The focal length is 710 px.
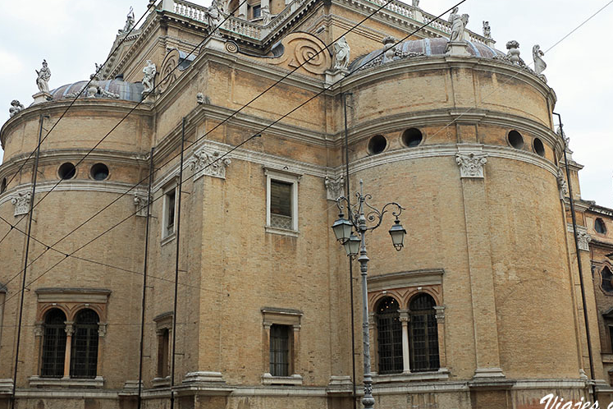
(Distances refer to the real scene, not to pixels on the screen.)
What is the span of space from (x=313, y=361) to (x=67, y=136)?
1314cm

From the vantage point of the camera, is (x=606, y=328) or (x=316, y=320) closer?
(x=316, y=320)

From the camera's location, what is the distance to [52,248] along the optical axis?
87.3ft

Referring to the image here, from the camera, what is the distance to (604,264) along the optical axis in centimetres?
4031

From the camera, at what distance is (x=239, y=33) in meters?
33.8

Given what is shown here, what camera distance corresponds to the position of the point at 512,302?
22490 mm

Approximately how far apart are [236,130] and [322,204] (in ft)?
13.5

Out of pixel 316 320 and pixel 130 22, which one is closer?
pixel 316 320

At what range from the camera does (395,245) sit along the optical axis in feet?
52.0

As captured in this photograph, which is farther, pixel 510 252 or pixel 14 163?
pixel 14 163

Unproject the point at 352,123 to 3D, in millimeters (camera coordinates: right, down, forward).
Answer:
(1675, -2946, 25912)

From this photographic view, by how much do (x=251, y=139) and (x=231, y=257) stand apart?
14.1 ft

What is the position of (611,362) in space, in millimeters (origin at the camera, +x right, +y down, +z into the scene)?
(14547, 7525, 33920)

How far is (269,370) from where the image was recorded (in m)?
22.9

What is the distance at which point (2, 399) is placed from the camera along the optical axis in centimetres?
2496

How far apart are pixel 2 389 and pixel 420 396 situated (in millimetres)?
14478

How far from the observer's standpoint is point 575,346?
78.0ft

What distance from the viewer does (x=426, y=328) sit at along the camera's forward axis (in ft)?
75.4

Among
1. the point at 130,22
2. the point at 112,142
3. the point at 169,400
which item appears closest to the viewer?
the point at 169,400

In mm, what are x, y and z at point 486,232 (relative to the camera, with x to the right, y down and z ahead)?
(5821, 889, 23046)

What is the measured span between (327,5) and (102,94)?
10.0 m

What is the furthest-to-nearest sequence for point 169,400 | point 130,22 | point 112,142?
point 130,22 > point 112,142 > point 169,400

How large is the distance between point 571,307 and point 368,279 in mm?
7025
